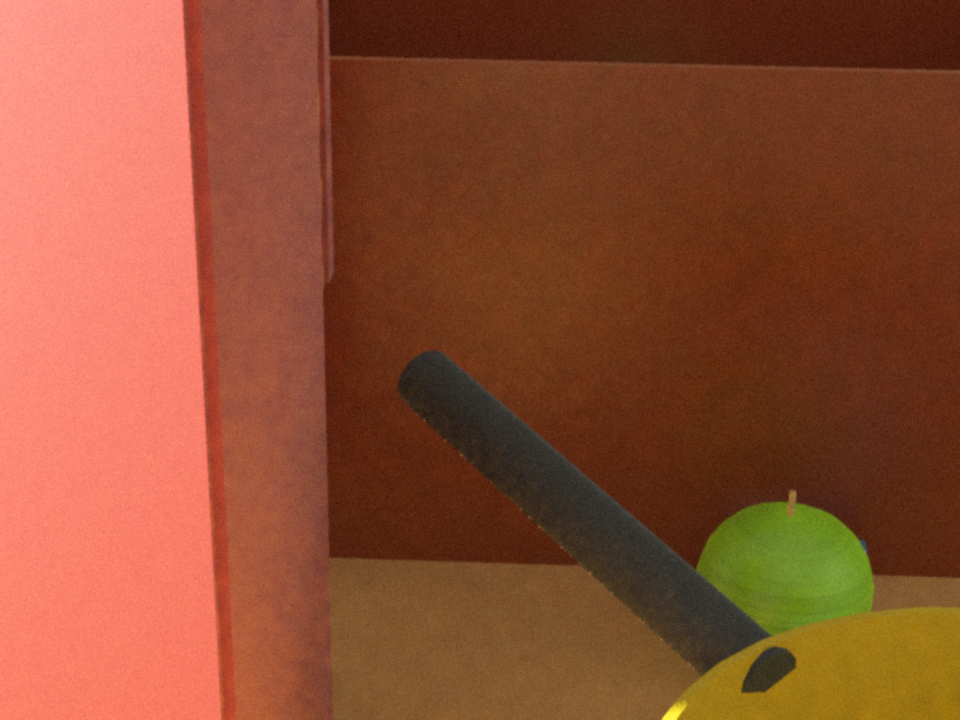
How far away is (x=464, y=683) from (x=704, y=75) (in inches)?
9.89

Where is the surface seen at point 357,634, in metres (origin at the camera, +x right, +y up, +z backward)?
(-0.049, -0.111, -0.681)

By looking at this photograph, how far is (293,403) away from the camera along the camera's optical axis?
0.496 metres

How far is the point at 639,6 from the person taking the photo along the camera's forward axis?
0.892 meters

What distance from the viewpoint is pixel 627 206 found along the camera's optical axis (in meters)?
0.670

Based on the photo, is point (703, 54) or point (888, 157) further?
point (703, 54)

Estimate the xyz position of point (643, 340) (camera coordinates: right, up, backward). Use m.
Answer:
(0.067, 0.008, -0.692)

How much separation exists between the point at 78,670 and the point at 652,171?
332mm

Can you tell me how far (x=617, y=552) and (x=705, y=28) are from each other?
46.5 centimetres

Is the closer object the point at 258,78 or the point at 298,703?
the point at 258,78

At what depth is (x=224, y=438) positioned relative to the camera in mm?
399

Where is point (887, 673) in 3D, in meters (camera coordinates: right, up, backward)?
(0.118, -0.091, -0.489)

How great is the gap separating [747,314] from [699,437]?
0.190ft

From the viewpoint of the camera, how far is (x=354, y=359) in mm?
701

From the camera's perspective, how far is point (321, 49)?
586 millimetres

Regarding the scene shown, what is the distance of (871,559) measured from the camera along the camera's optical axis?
2.387 ft

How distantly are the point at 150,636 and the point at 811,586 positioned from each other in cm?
29.4

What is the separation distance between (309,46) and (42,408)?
157 millimetres

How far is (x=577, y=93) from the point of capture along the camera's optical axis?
0.653 m

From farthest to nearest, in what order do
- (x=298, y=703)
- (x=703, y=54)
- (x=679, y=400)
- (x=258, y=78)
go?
(x=703, y=54)
(x=679, y=400)
(x=298, y=703)
(x=258, y=78)

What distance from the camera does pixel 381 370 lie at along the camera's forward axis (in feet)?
2.303

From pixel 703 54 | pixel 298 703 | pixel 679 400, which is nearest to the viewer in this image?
pixel 298 703
